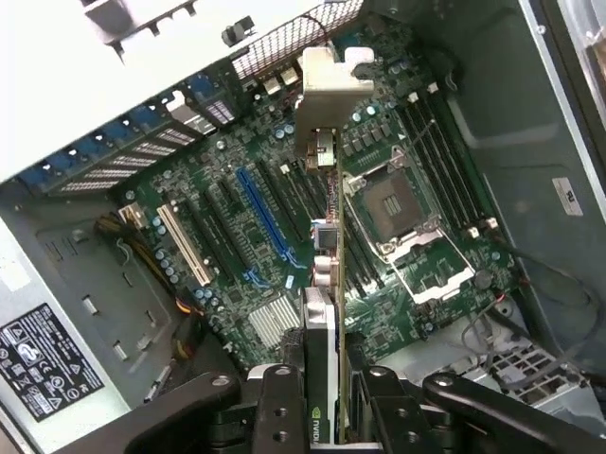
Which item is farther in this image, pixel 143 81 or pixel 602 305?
pixel 602 305

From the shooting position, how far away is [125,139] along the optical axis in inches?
9.71

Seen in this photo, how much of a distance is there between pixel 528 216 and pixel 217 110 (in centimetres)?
27.9

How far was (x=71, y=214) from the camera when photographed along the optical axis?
0.283 m

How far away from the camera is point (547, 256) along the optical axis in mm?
327

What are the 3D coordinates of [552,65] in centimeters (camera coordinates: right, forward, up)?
(14.6, 21.5, 9.7)

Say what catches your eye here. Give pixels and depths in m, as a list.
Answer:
- motherboard (238, 228): 0.367 m

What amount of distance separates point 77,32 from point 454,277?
0.423m

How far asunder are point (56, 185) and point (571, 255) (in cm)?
38.7

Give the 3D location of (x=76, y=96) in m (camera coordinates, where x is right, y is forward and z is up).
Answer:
(-0.124, 0.203, 0.075)

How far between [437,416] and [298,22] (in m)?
0.242

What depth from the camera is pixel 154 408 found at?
0.282 ft

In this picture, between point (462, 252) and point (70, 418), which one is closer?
point (70, 418)

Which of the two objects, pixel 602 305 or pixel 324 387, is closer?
pixel 324 387

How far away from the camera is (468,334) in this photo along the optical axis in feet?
1.330

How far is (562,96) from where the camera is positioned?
0.715 feet

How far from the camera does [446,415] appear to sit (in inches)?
3.69

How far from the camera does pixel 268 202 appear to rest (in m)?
0.364
